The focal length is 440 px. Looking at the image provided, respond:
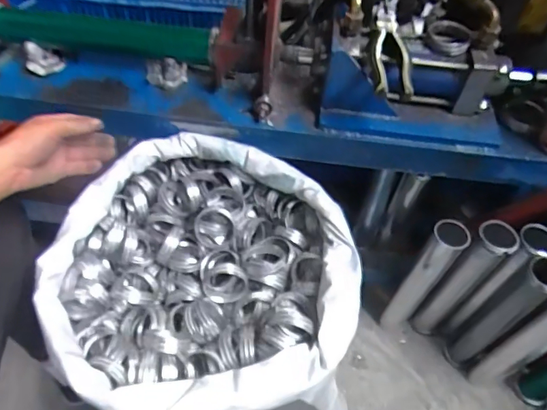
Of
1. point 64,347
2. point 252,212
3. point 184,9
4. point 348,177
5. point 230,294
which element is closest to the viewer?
point 64,347

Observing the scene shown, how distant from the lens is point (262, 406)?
1.484ft

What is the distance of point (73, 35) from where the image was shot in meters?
0.676

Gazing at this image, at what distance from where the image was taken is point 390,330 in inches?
39.41

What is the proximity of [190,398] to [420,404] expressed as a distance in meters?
0.640

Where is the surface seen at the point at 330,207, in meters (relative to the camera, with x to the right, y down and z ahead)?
(0.073, 0.003, 0.581)

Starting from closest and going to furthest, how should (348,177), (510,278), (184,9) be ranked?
(510,278) < (348,177) < (184,9)

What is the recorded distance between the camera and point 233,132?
65.9cm

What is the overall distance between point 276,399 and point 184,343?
119 mm

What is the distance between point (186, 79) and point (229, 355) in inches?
16.92

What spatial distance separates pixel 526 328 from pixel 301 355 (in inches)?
20.22

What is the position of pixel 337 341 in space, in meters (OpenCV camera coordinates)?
(0.068, 0.148, 0.487)

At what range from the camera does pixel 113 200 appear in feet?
2.062

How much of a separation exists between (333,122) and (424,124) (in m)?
0.125

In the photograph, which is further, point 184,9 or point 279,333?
point 184,9

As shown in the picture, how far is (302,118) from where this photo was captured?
646mm

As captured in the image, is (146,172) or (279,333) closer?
(279,333)

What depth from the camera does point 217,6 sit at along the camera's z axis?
1105 mm

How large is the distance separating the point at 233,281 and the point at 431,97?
0.380 meters

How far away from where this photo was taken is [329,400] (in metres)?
0.715

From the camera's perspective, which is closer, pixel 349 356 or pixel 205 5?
pixel 349 356

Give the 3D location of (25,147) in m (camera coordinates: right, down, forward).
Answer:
(-0.278, -0.064, 0.477)

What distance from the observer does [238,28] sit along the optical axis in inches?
24.13
